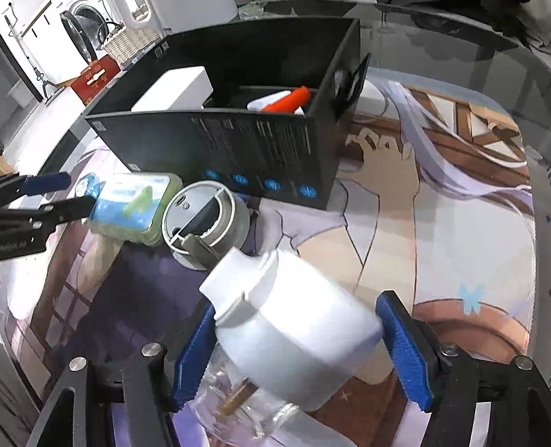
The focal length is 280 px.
[INFO] the white plug adapter located at (292,336) distance from pixel (417,141) (centimeters): 16.2
[INFO] camera range to the grey round lid located at (202,221) (centimeters): 15.6
[INFO] the black open box located at (243,148) or pixel (162,238) in front: black open box located at (243,148)
[INFO] Distance (the grey round lid located at (202,221), pixel (242,138)) (centimeters): 5.6
[INFO] the white plug adapter located at (292,336) camera range (centimeters): 8.4
[INFO] the green-blue earplug box located at (132,207)/pixel (229,388) farther from lens: green-blue earplug box located at (132,207)
